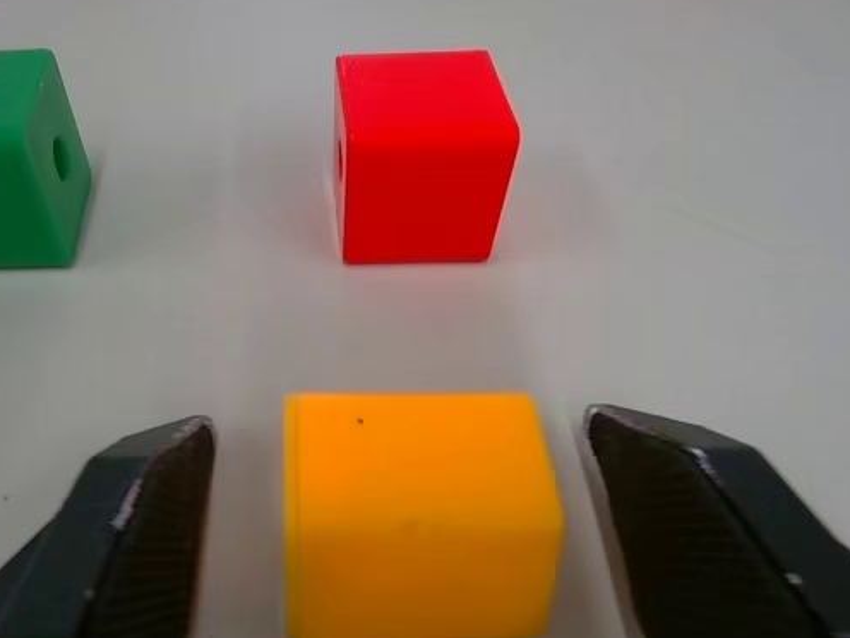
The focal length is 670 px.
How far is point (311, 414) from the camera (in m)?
0.09
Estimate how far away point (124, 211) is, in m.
0.15
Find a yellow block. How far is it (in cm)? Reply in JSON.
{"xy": [425, 520], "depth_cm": 7.6}
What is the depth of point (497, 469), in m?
0.08
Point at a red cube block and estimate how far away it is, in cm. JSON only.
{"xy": [425, 120], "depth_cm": 11.6}
